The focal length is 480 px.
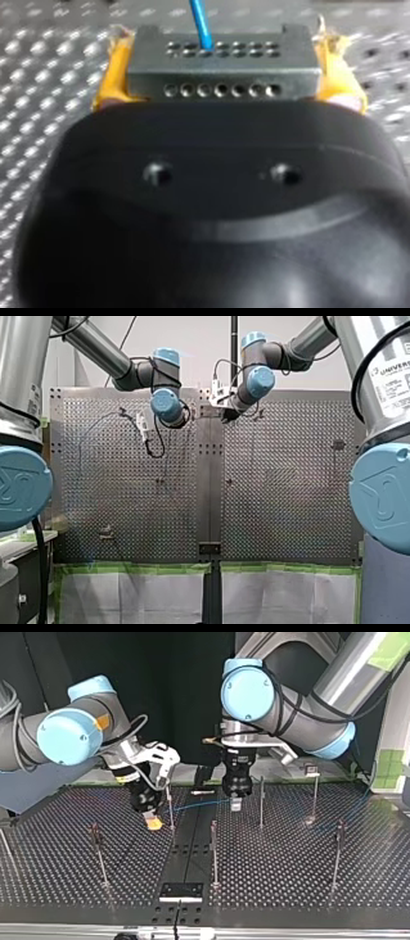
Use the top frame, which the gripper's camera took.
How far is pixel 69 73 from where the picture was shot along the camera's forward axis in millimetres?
338

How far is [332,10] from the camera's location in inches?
11.15

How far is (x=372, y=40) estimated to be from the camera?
286 millimetres

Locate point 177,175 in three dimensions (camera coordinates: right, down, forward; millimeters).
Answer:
(-5, 4, 90)

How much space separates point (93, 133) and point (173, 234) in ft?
0.113

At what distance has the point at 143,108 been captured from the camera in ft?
0.357

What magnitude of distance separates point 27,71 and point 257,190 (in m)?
0.300

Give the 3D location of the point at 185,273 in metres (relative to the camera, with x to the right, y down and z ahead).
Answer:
(-0.003, 0.019, 0.079)

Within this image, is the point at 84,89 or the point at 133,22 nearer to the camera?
the point at 133,22

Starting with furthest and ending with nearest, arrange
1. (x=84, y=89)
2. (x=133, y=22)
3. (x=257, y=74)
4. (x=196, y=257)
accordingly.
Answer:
(x=84, y=89), (x=133, y=22), (x=257, y=74), (x=196, y=257)

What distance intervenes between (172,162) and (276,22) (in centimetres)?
22.2

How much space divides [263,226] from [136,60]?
0.273ft

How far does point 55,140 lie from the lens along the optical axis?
366mm

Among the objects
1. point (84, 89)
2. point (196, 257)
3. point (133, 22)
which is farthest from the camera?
point (84, 89)

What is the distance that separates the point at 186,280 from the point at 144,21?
0.845 feet

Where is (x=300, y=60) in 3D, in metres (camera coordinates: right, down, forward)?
(0.029, -0.028, 0.145)

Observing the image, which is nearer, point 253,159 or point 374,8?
point 253,159

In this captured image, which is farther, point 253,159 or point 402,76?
point 402,76

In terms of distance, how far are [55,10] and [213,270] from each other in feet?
0.940

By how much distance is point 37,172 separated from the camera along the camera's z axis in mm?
384

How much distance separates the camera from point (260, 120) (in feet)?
0.340

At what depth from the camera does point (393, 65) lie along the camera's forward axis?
0.290 meters

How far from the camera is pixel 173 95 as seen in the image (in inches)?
5.77
